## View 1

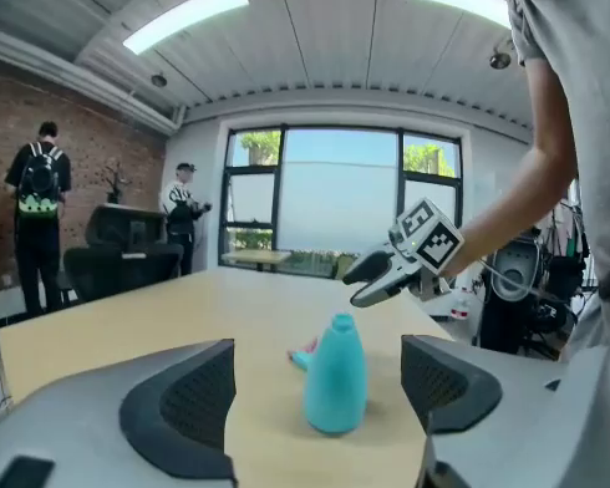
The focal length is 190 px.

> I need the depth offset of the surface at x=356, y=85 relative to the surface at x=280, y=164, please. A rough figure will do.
Around -2 ft
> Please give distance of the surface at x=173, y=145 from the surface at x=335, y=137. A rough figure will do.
Around 9 ft
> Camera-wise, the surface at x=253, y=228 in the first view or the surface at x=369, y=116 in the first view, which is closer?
The surface at x=369, y=116 in the first view
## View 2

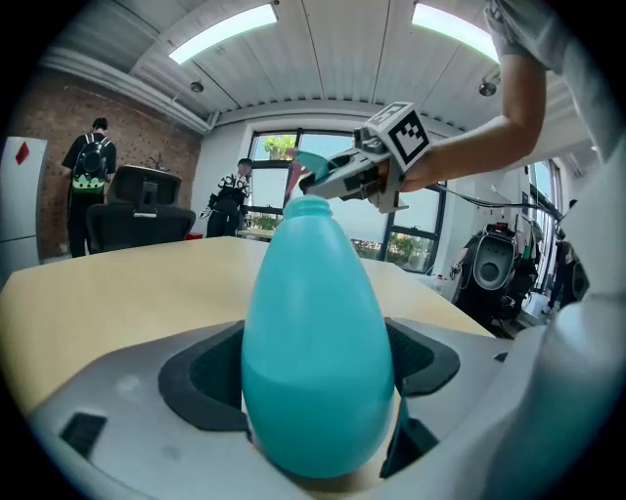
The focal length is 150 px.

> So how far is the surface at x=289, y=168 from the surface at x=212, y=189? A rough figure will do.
Around 5 ft
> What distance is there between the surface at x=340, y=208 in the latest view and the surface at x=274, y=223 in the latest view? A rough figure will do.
Around 4 ft
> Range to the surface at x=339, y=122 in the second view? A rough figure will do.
Around 6 ft
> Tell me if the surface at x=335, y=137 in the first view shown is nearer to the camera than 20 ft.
Yep
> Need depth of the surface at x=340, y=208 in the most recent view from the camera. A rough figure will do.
Around 8 ft
